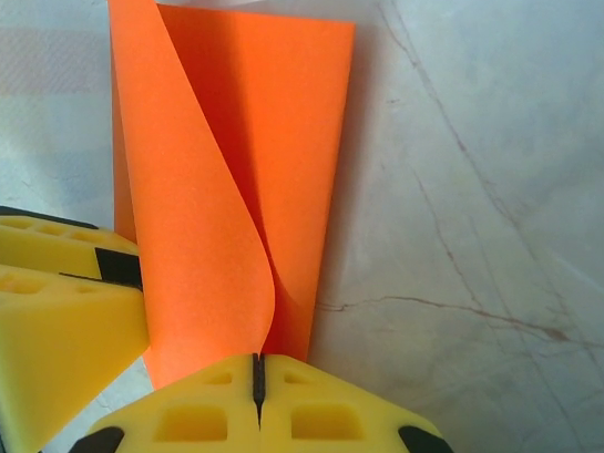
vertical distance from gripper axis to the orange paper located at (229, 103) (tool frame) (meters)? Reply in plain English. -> 0.053 meters up in the tool frame.
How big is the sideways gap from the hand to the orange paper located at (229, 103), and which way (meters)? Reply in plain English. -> About 0.006 meters left, I think.
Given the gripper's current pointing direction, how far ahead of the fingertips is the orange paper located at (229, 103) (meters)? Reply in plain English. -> Around 0.023 meters to go.
